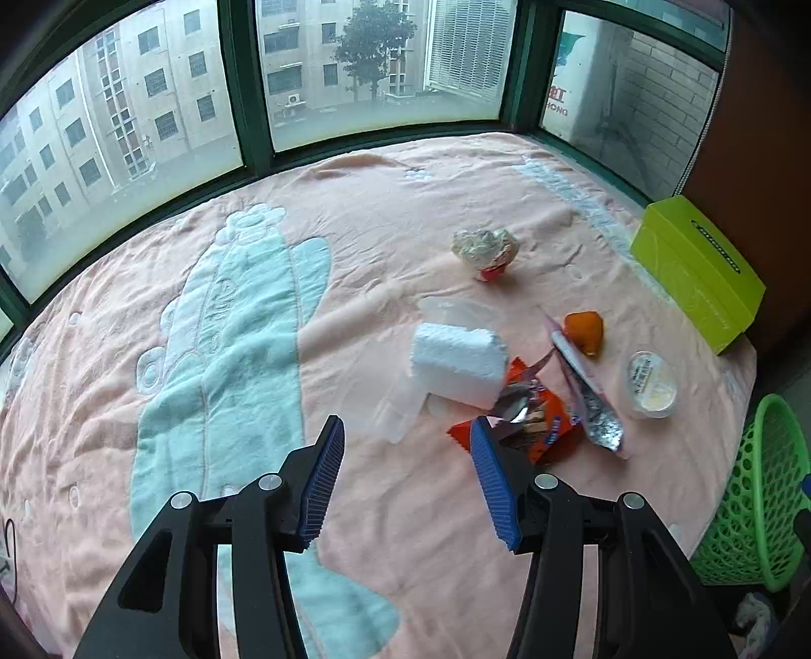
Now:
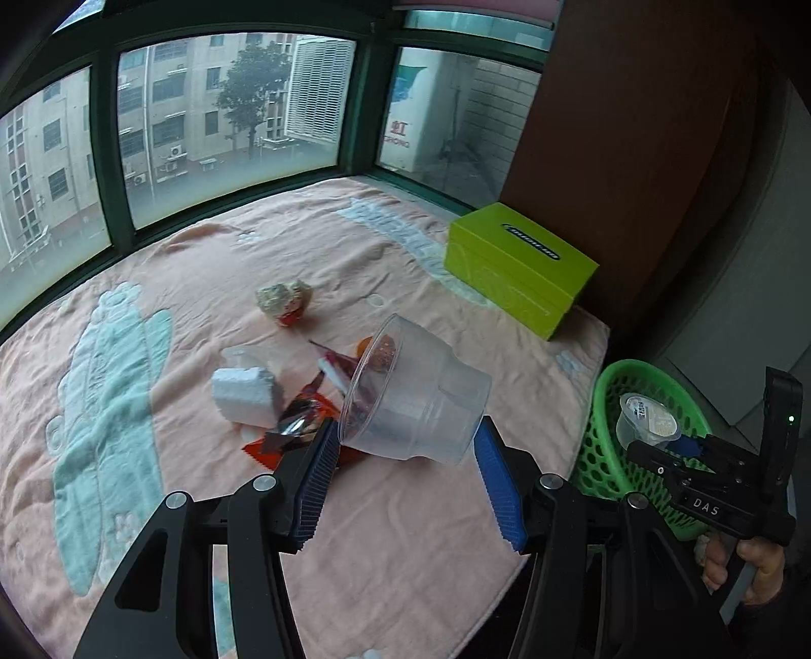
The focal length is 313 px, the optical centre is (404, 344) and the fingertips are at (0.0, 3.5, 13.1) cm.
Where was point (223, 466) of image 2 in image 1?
[400, 446]
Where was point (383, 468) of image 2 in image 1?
[588, 470]
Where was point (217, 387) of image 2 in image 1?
[422, 346]
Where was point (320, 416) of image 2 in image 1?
[545, 403]
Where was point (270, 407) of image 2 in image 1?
[498, 385]
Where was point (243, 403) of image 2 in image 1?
[458, 373]
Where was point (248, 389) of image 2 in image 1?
[472, 356]
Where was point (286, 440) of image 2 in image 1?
[514, 430]
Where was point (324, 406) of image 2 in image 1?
[550, 390]
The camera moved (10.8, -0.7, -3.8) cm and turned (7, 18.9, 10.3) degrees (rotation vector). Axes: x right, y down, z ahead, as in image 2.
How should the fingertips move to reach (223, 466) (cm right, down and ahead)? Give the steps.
Match in image 1: (400, 446)
Lens distortion: too large to triangulate
Estimated depth ≈ 23.0 cm
Right of the camera ≈ -16.2 cm
Down from the camera ≈ 10.9 cm
From the fingertips = (right, down, depth) − fingertips = (-16.2, 10.9, 23.0) − (0.0, 3.5, 13.1) = (-16.2, 7.4, 9.9) cm
Between the fingers? no
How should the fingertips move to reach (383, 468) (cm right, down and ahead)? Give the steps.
Match in image 1: (588, 470)
Lens distortion: too large to triangulate
Estimated depth ≈ 26.2 cm
Right of the camera ≈ -1.9 cm
Down from the camera ≈ 11.0 cm
From the fingertips = (right, down, depth) − fingertips = (-1.9, 11.0, 26.2) − (0.0, 3.5, 13.1) = (-1.9, 7.5, 13.1) cm
Between the fingers? no
